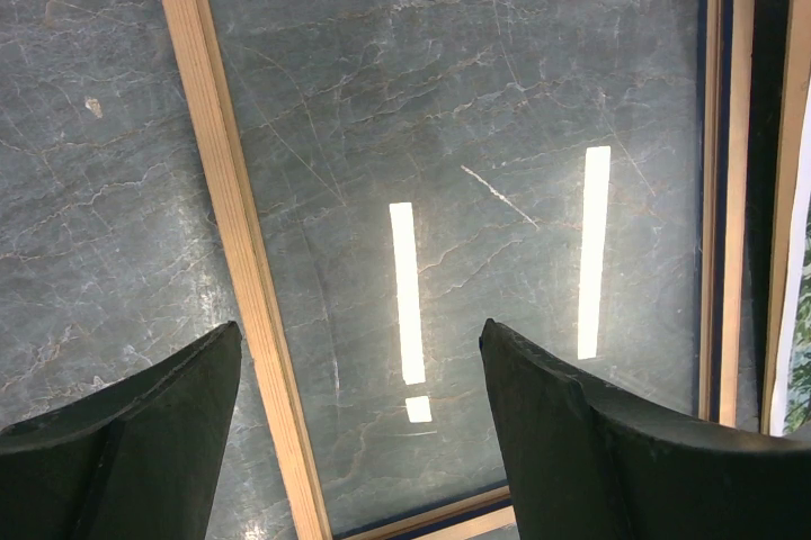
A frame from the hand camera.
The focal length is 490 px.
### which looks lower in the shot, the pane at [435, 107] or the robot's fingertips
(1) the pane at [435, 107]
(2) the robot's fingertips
2

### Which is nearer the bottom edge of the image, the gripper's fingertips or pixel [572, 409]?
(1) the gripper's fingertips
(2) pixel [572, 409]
2

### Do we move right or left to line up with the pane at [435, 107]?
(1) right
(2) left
1

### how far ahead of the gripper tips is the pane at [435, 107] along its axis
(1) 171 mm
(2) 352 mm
1

